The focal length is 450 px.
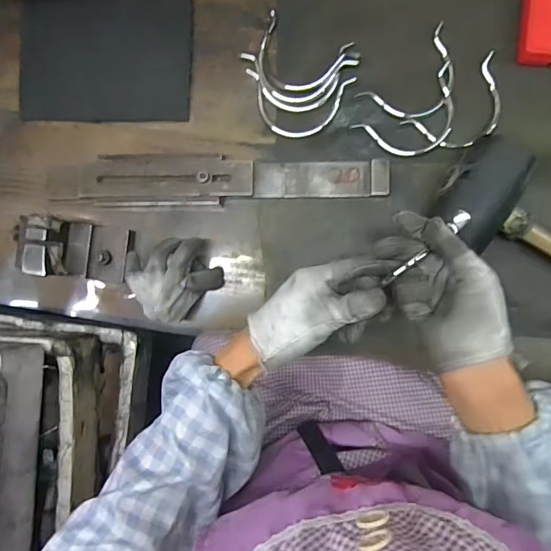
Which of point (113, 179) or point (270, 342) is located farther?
point (113, 179)

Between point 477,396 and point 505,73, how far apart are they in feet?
1.259

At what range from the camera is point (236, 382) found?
0.361 meters

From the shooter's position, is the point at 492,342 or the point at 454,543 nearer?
the point at 454,543

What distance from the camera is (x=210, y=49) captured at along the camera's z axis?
0.540 m

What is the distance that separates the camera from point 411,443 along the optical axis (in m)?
0.512

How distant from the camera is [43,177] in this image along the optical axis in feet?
1.778

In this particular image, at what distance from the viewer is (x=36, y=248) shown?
0.465 metres

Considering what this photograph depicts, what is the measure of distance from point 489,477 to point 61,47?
61.8 cm

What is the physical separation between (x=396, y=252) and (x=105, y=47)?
427 mm

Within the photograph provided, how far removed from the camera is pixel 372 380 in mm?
570

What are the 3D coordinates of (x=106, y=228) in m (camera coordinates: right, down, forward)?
(-0.196, -0.055, 0.523)

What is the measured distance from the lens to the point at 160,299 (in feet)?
1.554

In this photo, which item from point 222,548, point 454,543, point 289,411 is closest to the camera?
point 454,543

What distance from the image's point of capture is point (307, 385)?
0.602m

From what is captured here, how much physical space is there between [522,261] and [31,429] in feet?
1.984

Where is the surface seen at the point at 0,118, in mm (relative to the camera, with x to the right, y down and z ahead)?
(-338, -193, 552)

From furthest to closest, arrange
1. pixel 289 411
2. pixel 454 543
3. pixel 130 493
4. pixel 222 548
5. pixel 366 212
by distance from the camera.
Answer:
pixel 289 411
pixel 366 212
pixel 130 493
pixel 222 548
pixel 454 543

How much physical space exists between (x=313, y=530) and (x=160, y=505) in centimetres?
13.9

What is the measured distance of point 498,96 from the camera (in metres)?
0.505

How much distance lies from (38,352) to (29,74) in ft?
1.120

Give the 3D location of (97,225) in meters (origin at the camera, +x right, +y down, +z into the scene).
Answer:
(-0.205, -0.057, 0.519)

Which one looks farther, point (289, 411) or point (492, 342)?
point (289, 411)
